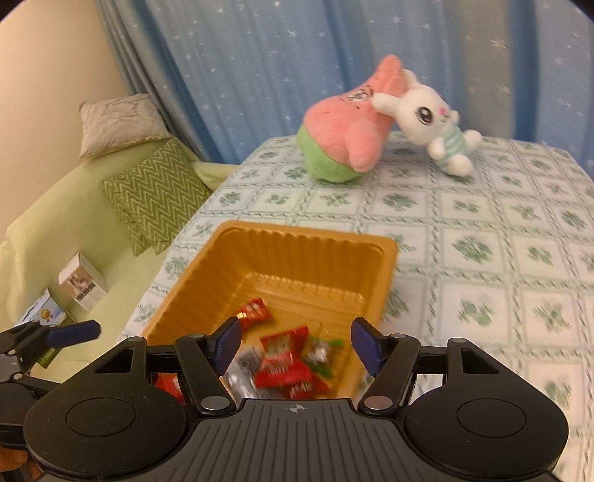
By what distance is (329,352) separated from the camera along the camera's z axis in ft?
0.83

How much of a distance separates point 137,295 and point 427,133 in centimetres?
101.0

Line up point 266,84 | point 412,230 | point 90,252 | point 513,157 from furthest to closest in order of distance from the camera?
point 90,252
point 266,84
point 513,157
point 412,230

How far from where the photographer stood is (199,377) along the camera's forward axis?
67mm

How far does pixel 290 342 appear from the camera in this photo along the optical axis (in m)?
0.24

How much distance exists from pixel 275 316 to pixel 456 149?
372mm

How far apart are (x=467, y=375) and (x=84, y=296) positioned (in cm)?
122.9

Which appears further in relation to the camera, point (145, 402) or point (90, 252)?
point (90, 252)

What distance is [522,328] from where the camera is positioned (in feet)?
0.68

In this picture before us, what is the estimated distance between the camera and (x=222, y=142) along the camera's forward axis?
1.20m

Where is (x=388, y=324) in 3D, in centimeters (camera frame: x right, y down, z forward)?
(9.4, 6.9, 26.5)

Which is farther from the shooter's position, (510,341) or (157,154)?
(157,154)

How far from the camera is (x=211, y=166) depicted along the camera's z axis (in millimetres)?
1127

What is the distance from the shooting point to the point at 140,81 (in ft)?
3.50

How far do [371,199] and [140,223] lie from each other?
98.0 cm

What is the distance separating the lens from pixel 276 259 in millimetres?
328

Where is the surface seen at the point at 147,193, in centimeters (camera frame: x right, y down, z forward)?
(-60.9, -26.0, 100.4)

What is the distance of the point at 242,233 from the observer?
0.33 meters

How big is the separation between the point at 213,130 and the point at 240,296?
108.8 centimetres

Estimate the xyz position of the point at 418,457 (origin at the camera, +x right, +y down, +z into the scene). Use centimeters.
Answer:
(2.3, 3.8, 3.9)

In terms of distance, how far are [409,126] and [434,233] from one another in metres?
0.17

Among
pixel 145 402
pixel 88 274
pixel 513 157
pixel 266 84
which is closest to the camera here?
pixel 145 402
